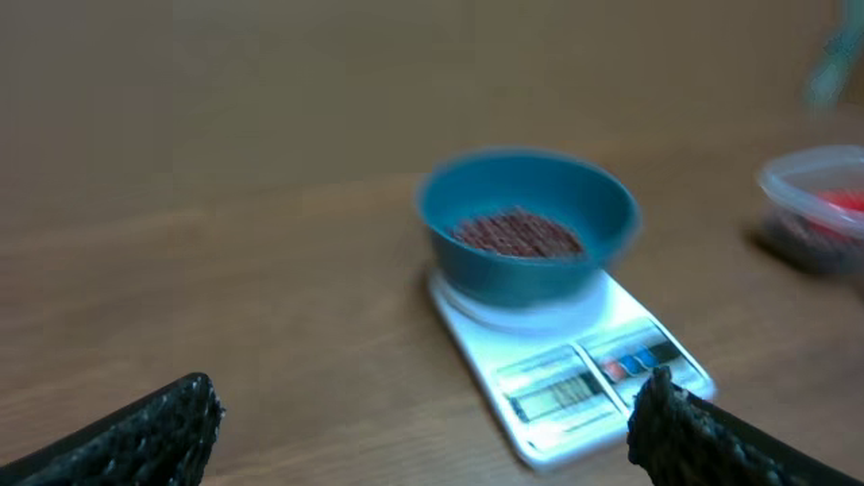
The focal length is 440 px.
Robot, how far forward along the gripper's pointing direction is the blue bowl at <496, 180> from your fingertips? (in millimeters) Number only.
330
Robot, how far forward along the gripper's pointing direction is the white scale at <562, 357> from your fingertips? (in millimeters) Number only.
180
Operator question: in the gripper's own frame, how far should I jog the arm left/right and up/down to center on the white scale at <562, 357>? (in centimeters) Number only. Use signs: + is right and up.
[9.4, -14.2]
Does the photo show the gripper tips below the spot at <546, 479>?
no
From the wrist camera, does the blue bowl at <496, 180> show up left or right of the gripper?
right
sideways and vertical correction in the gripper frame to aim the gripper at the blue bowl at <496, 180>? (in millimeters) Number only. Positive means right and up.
[59, -57]
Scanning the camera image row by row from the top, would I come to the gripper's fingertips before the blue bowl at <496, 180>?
no
